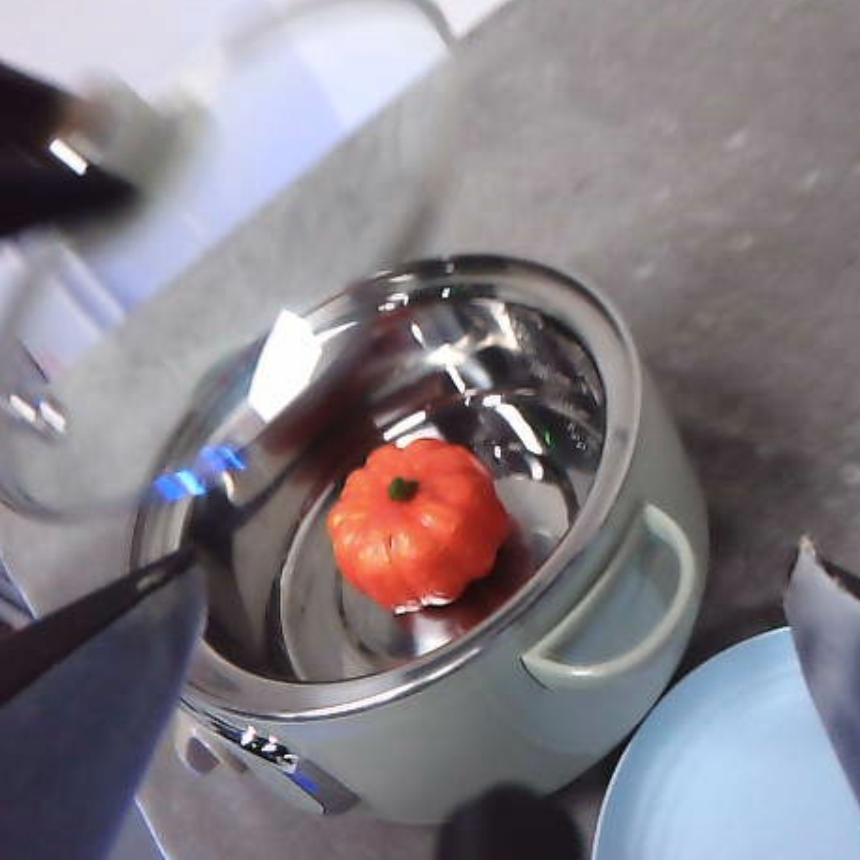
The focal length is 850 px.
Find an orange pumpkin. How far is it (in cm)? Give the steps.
Location: (416, 520)
Edges: (355, 588), (481, 462)
Size in pixels = √((481 - 355)² + (588 - 462)²) = 178 px
True size ≈ 8.0 cm
Distance from the camera = focal length × true size / size in pixels = 850 × 8.0 / 178 = 38.2 cm
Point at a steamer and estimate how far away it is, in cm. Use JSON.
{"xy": [633, 576], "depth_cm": 30.6}
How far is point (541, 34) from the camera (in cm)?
86.4
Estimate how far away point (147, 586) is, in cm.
9.3
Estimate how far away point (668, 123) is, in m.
0.67
